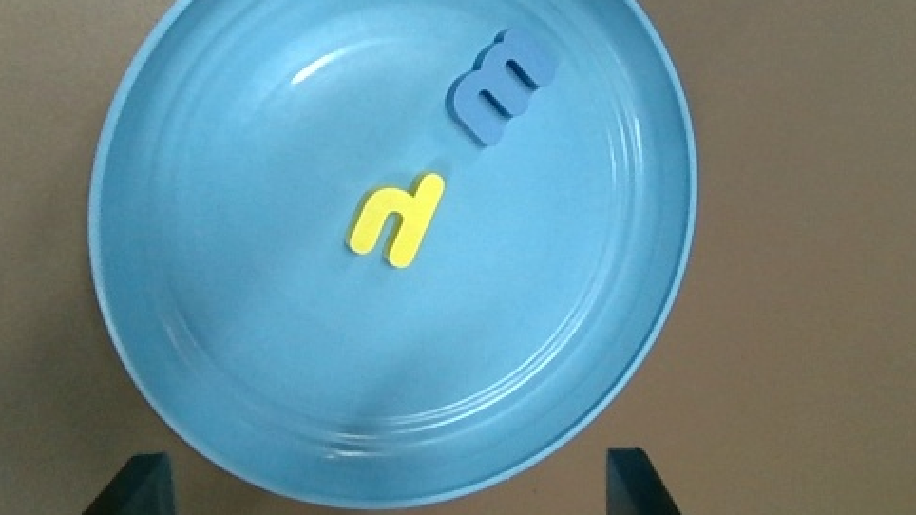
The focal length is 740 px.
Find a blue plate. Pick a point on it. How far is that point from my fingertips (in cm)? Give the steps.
Where the fingertips would meet: pixel (392, 461), depth ≈ 16.4 cm
Blue plate: pixel (209, 362), depth ≈ 23.4 cm
Ahead = object depth − fingertip depth = 23.4 − 16.4 = 7.0 cm
Right of the fingertips ≈ -6.3 cm
Down from the fingertips ≈ -0.6 cm
Total distance = √(ahead² + right² + down²) = √(7.0² + (-6.3)² + (-0.6)²) = 9.4 cm
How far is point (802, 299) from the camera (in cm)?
31.6
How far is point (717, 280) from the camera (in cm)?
30.0
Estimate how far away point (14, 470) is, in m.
0.231
